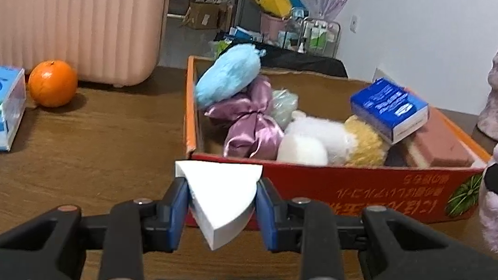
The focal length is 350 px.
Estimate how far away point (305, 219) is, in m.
0.095
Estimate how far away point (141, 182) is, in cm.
30.9
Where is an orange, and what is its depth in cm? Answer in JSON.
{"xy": [51, 85], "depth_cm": 38.0}
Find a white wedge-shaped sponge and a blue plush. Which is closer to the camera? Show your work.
White wedge-shaped sponge: at (221, 190), depth ≈ 14.0 cm
Blue plush: at (232, 73), depth ≈ 34.4 cm
Compare the depths: 14.0 < 34.4
Closer: white wedge-shaped sponge
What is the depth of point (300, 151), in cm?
28.9
